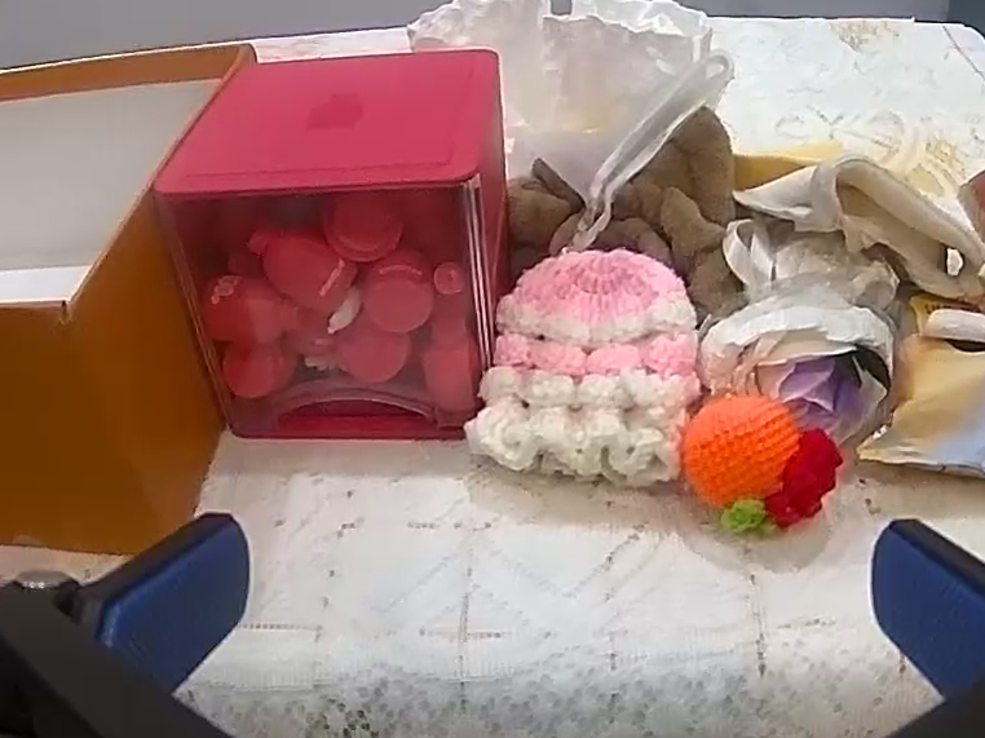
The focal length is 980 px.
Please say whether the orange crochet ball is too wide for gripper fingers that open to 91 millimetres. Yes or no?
No.
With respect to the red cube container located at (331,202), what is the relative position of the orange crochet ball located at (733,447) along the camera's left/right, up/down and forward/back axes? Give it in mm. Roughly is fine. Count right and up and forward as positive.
(133, -82, 5)
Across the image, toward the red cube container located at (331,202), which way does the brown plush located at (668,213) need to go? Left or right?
left
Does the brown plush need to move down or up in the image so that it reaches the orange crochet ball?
down
